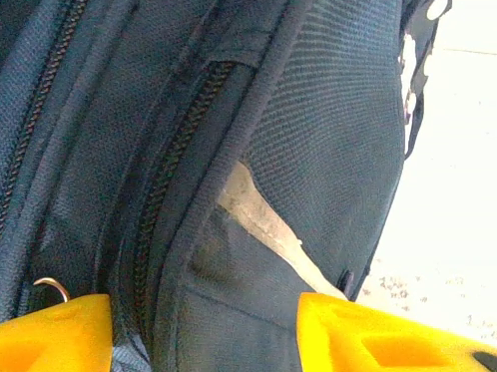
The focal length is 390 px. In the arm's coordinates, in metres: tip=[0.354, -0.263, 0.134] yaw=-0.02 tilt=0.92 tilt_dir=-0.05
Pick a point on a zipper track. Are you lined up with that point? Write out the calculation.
Zipper track: at (174, 159)
Going straight down, the gripper lands at: (198, 313)
Offset right in the picture ≈ 0.003 m
Offset up in the picture ≈ 0.037 m
Picture right, in the arm's axes = (cos(yaw), sin(yaw)) = (cos(-0.02), sin(-0.02)) = (1.000, -0.020)
Picture up, in the arm's axes = (-sin(yaw), cos(yaw)) = (0.020, 1.000)
Move = offset right * picture right + offset up * picture up = 0.003 * (1.000, -0.020) + 0.037 * (0.020, 1.000) = (0.004, 0.037) m
Goal = tip + move = (0.354, -0.263) + (0.004, 0.037) = (0.358, -0.226) m
Distance to move = sqrt(0.004^2 + 0.037^2) = 0.037 m
Lined up (within 0.02 m)? 0.037 >= 0.02, so no
